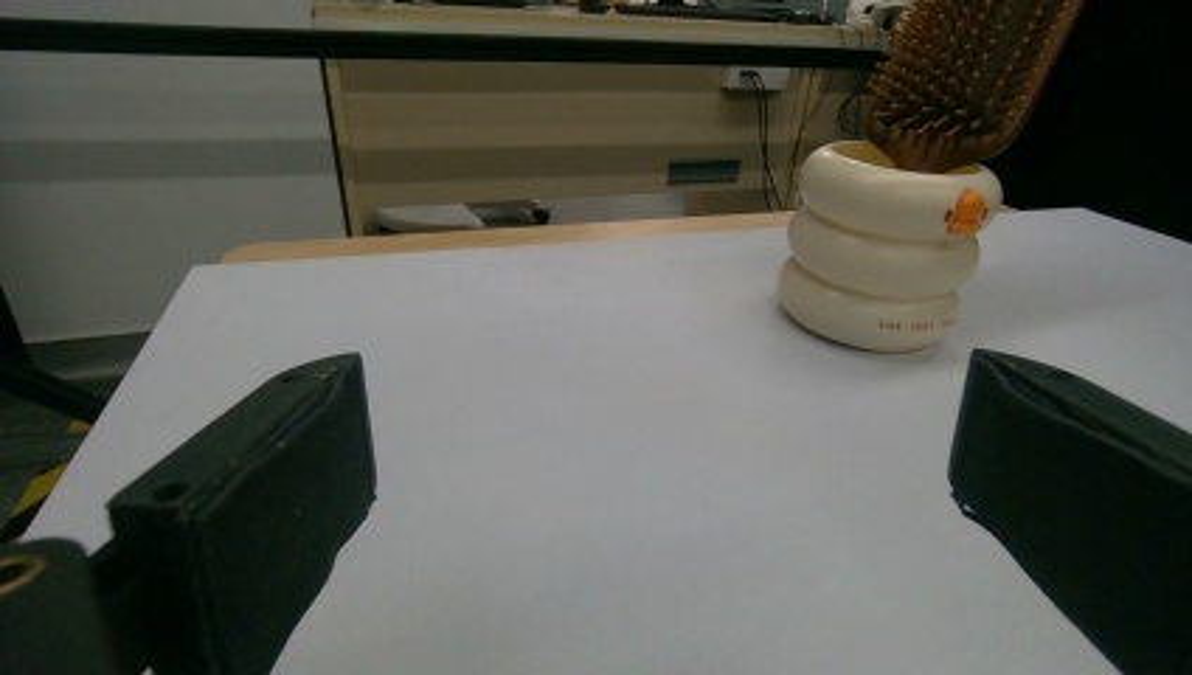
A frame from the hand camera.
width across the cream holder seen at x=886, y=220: 3.9 inches.
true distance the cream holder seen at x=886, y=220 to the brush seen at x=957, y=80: 3.5 inches.
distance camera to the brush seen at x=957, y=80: 12.4 inches.
